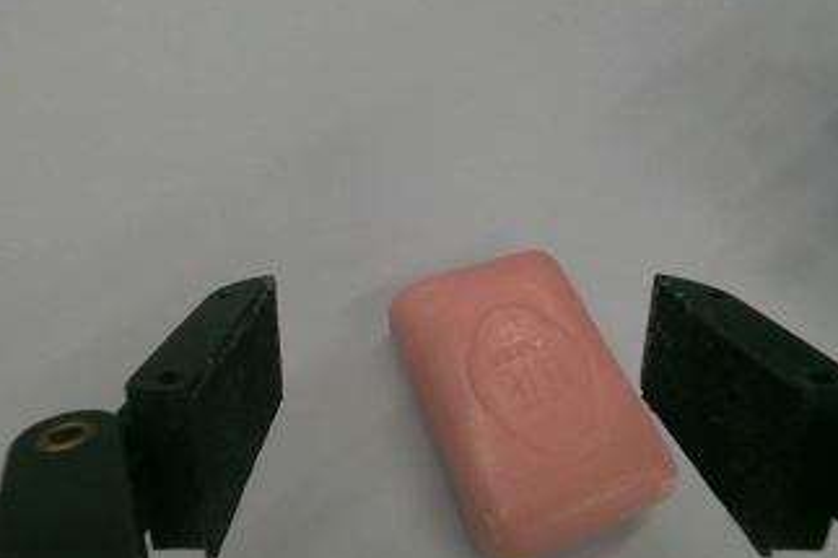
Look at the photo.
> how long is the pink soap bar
0.074 m
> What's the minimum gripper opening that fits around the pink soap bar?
0.051 m
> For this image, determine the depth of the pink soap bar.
0.139 m
